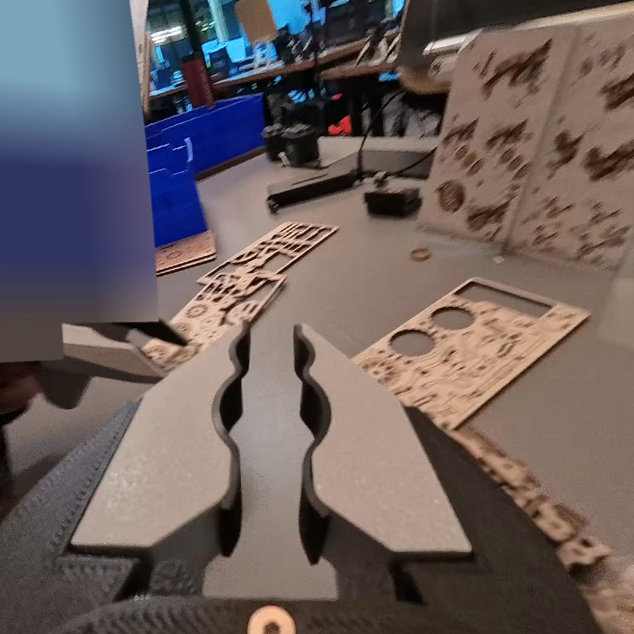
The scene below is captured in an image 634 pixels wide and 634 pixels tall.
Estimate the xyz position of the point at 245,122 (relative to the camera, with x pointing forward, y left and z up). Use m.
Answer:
(0.962, 0.175, 0.449)

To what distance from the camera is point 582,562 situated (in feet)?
0.509

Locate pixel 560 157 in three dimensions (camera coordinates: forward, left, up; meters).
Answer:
(0.351, -0.188, 0.122)

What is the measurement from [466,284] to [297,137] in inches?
21.71

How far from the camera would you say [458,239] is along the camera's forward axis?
1.337 feet

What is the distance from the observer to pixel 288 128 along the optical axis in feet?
2.770

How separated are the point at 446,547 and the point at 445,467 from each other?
0.058 feet

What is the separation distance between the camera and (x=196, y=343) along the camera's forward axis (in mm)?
349

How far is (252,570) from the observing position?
0.180 m

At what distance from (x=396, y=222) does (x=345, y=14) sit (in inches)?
118.33

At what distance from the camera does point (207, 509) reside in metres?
0.064

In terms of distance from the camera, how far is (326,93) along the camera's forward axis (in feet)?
8.836

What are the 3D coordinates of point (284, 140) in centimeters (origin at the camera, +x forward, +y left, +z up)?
(83.7, 7.3, 35.1)

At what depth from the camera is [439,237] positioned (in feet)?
1.431

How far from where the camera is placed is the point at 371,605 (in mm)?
49

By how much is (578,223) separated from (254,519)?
33.2 cm
